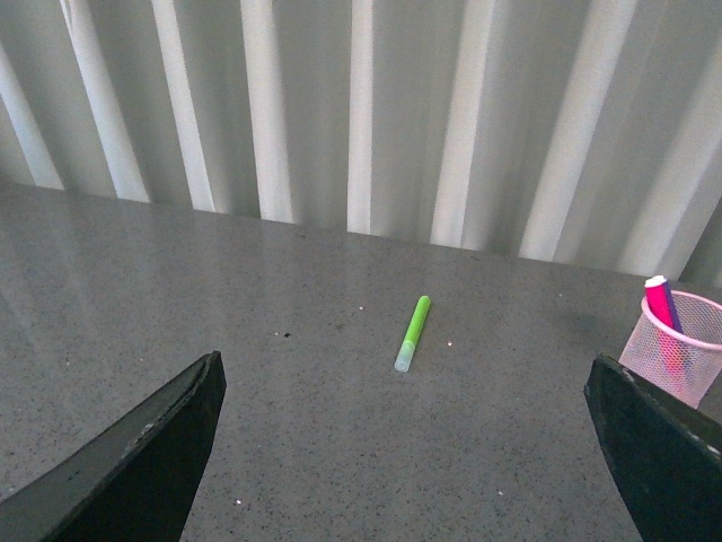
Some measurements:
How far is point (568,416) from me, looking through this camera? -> Point (568,416) sits about 17.3 inches away.
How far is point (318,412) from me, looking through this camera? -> Point (318,412) sits about 16.9 inches away.
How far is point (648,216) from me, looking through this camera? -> Point (648,216) sits about 26.0 inches away.
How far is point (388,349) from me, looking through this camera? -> Point (388,349) sits about 20.1 inches away.
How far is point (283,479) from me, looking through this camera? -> Point (283,479) sits about 14.6 inches away.
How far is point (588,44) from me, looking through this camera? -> Point (588,44) sits about 21.4 inches away.
